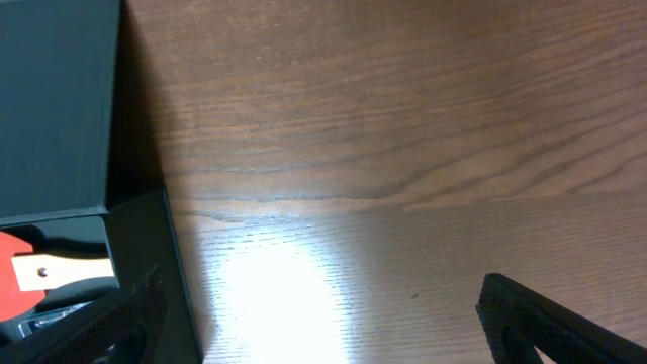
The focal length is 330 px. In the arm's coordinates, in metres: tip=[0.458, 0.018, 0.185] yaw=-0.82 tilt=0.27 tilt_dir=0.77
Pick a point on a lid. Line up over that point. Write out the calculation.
Lid: at (57, 33)
Going straight down, the gripper lands at: (323, 185)
Offset right in the picture ≈ -0.207 m
Offset up in the picture ≈ 0.121 m
Picture right, in the arm's axes = (cos(yaw), sin(yaw)) = (cos(-0.82), sin(-0.82)) = (0.682, -0.731)
Picture up, in the arm's axes = (-sin(yaw), cos(yaw)) = (0.731, 0.682)
Move = offset right · picture right + offset up · picture up = -0.207 · (0.682, -0.731) + 0.121 · (0.731, 0.682) = (-0.053, 0.234) m
Goal = tip + move = (0.458, 0.018) + (-0.053, 0.234) = (0.405, 0.252) m
Length of the move = √((-0.053)² + 0.234²) = 0.240 m
Lined up to begin with (within 0.02 m)? 0.240 ≥ 0.02, so no
